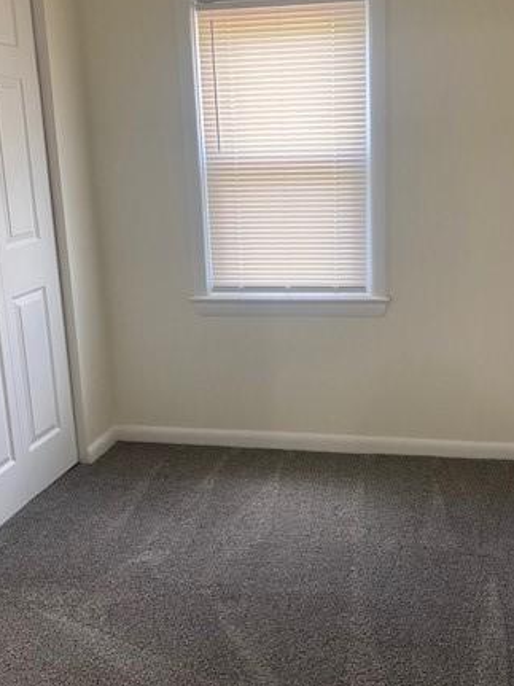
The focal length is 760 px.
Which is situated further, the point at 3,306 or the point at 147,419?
the point at 147,419

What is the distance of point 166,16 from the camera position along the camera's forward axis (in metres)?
3.22

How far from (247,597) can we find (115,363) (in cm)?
157

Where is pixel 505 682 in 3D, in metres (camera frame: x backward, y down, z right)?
(-2.05, 0.91, 0.67)

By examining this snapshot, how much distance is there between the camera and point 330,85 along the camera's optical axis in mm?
3150

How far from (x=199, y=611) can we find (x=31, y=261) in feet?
5.09

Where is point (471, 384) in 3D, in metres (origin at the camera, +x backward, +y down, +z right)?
(-3.32, 0.18, 0.95)

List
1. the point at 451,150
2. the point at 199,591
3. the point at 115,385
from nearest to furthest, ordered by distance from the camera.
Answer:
the point at 199,591 < the point at 451,150 < the point at 115,385

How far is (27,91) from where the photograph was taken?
3059 mm

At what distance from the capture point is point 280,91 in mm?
3206

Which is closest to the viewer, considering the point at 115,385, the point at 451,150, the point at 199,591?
the point at 199,591

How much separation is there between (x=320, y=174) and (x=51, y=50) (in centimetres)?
122

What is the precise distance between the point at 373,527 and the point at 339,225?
129cm

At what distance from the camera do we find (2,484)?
302 centimetres

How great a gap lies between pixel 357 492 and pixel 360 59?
1.79 metres

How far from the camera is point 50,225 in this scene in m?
3.25

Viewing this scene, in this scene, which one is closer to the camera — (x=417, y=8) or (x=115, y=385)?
(x=417, y=8)

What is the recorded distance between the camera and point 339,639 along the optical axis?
88.8 inches

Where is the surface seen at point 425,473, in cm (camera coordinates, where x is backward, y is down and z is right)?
(-327, 56, 73)

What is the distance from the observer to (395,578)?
2543 mm

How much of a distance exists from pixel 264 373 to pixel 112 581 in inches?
49.3

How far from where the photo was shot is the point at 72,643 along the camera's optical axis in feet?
7.60

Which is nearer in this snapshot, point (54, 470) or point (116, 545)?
point (116, 545)
